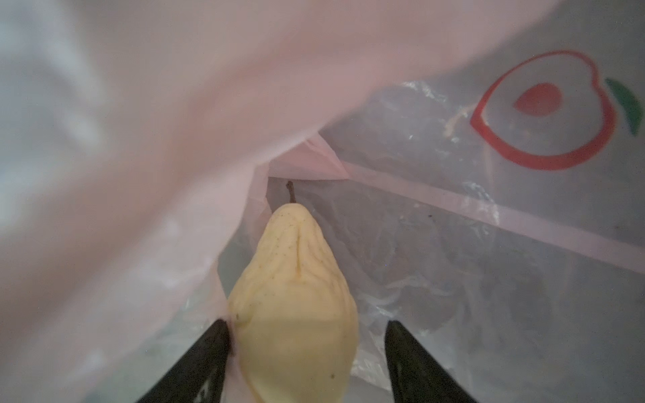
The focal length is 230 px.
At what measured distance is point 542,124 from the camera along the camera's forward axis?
0.108 metres

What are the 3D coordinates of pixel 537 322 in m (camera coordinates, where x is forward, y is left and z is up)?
(0.109, -0.110, -0.055)

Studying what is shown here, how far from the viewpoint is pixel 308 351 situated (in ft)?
0.258

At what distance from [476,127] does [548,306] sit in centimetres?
8.7

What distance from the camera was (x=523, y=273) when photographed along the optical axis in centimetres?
11.1

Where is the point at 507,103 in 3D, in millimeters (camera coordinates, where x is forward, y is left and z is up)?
(112, -97, 45)

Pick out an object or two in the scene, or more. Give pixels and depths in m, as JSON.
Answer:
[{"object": "beige pear-shaped fruit", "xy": [297, 271], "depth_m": 0.086}]

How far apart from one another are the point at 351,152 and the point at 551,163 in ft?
0.309

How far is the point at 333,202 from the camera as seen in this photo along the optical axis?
0.447ft

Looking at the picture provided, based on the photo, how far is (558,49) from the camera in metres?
0.106

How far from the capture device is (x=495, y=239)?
0.373 ft

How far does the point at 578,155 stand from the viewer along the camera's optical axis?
0.104 metres

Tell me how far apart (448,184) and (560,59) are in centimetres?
7.1

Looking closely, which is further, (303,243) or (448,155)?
(448,155)

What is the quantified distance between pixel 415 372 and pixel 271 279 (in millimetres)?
55

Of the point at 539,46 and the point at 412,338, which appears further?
the point at 539,46

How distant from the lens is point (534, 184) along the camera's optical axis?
4.28 inches
